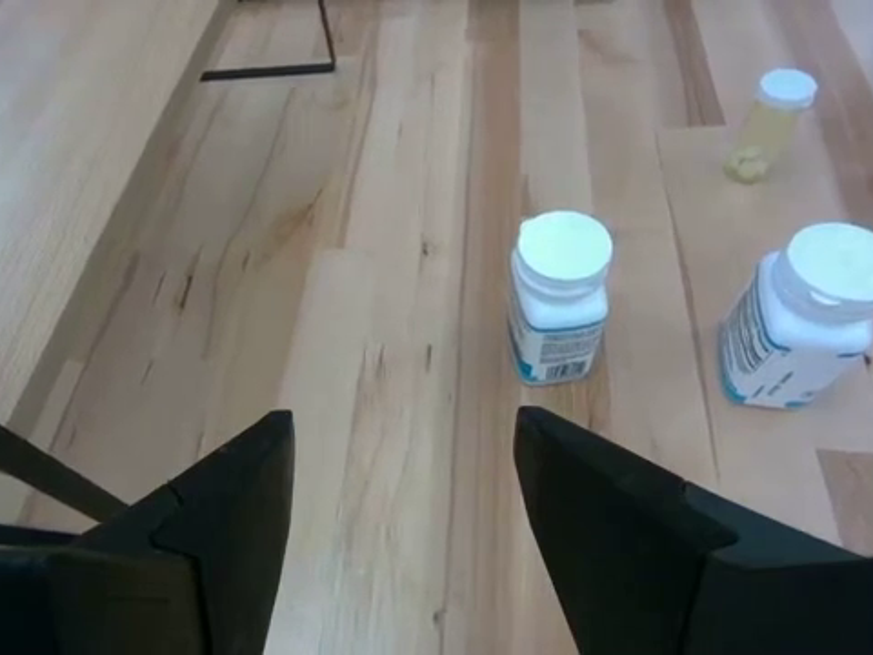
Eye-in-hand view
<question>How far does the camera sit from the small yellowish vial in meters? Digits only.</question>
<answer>0.319</answer>
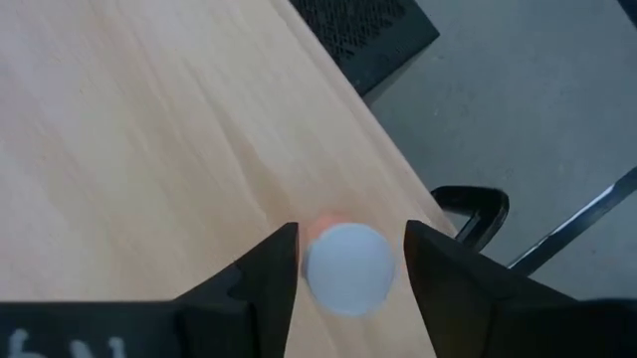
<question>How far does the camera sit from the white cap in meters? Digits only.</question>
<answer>0.092</answer>
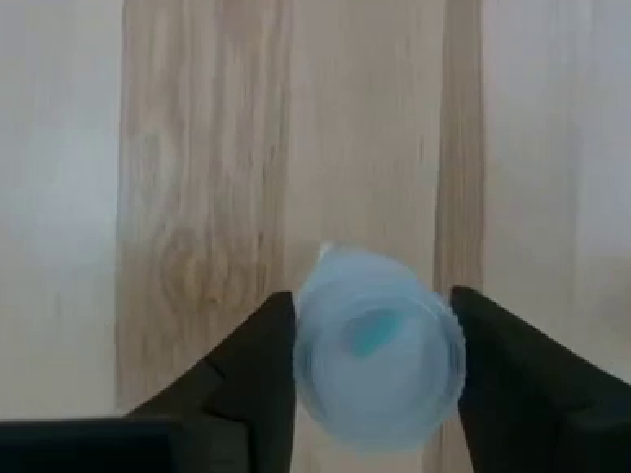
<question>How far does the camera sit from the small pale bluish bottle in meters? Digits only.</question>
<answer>0.091</answer>
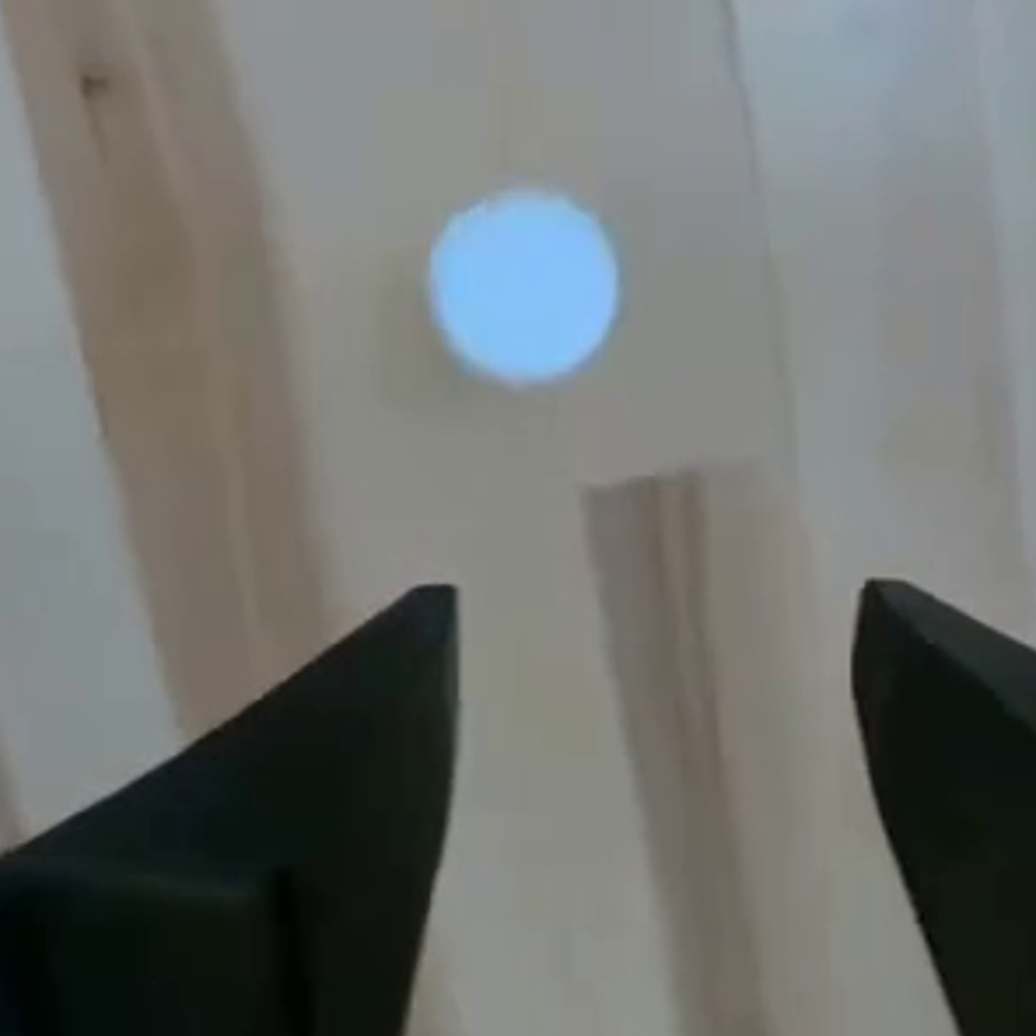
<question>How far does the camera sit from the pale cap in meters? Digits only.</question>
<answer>0.156</answer>
